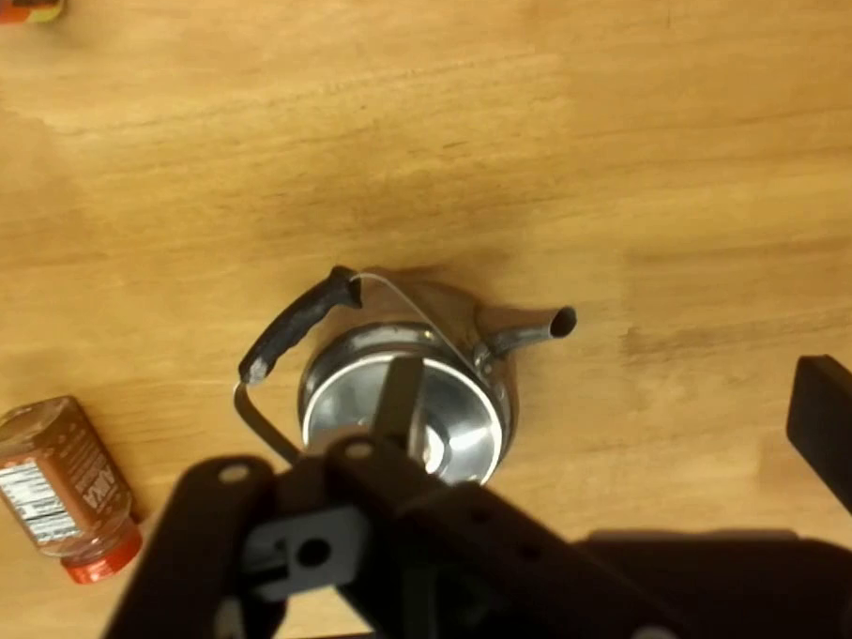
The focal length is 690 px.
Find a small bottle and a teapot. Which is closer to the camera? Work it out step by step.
Small bottle: at (39, 454), depth ≈ 37.6 cm
Teapot: at (410, 318), depth ≈ 32.4 cm
Comparison: 32.4 < 37.6
Closer to the camera: teapot
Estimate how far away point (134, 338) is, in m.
0.393
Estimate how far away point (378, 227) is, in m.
0.366
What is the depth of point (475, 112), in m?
0.340
